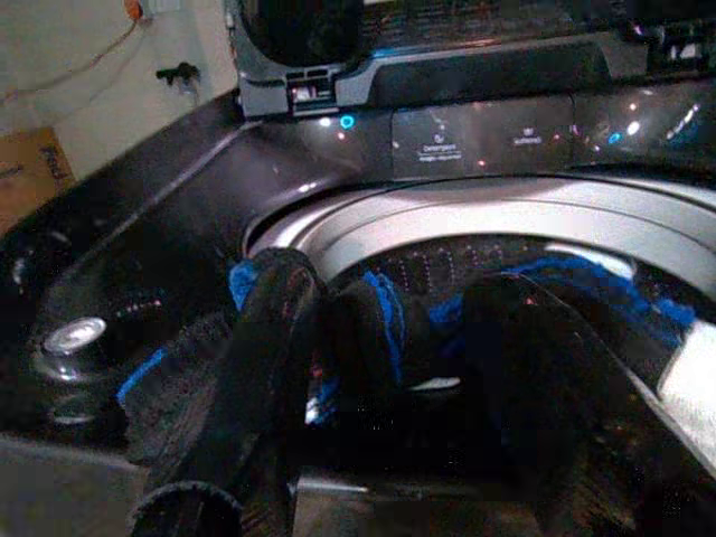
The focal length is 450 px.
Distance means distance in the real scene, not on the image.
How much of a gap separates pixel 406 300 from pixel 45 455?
12.9 centimetres

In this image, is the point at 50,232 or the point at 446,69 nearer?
the point at 50,232

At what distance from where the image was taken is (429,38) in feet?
1.421

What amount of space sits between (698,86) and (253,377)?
19.18 inches

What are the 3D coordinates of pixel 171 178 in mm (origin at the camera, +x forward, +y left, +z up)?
(319, 132, 59)

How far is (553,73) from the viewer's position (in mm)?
411

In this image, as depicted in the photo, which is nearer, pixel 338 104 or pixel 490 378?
pixel 490 378

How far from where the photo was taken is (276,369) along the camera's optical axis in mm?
64

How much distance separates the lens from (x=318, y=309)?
96 mm

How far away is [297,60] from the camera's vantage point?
42.6 centimetres

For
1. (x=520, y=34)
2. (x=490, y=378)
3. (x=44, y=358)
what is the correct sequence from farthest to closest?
(x=520, y=34) → (x=44, y=358) → (x=490, y=378)

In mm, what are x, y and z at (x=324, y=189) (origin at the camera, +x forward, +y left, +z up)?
(473, 35, 76)

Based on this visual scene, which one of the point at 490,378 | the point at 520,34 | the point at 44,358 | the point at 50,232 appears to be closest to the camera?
the point at 490,378

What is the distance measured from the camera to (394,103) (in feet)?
1.441

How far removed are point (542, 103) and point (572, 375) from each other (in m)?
0.427

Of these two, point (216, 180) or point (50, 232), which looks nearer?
point (50, 232)

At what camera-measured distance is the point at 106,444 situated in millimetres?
143

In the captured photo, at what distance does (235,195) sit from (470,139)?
238 millimetres

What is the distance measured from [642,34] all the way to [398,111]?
8.58 inches

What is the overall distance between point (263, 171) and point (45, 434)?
324 millimetres

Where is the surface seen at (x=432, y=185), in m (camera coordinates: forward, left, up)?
(0.493, -0.081, 0.084)

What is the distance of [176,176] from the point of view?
325mm

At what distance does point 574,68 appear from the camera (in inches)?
16.03
